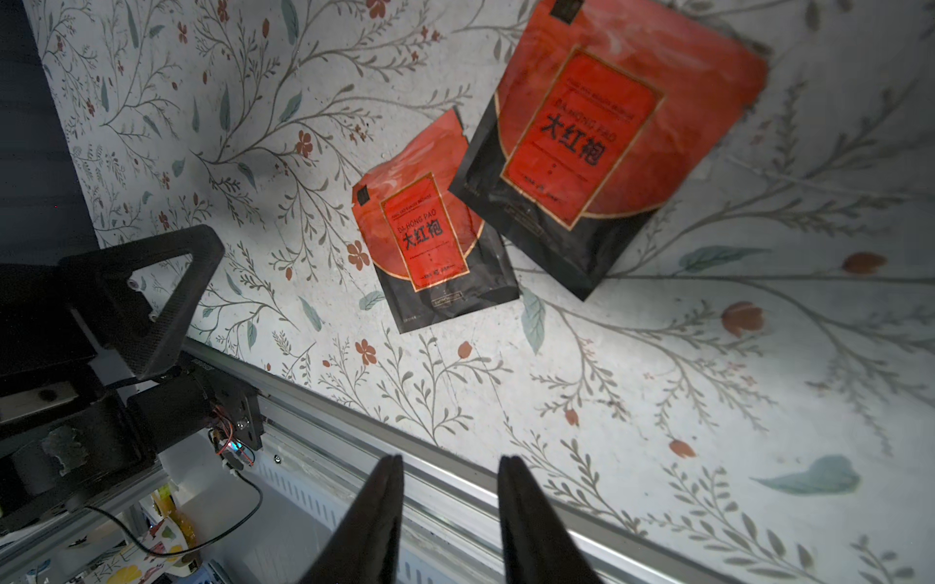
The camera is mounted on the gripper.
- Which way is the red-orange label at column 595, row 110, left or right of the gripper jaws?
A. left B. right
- B. right
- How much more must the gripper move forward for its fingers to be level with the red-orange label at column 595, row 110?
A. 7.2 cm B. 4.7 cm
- A. 7.2 cm
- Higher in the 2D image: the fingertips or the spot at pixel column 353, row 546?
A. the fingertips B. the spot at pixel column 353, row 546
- A. the fingertips
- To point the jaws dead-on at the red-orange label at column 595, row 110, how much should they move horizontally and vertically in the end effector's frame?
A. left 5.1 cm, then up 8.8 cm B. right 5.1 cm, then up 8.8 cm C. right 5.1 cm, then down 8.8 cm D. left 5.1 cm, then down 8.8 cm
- B. right 5.1 cm, then up 8.8 cm
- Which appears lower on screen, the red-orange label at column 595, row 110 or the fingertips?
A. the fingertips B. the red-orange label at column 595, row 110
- A. the fingertips
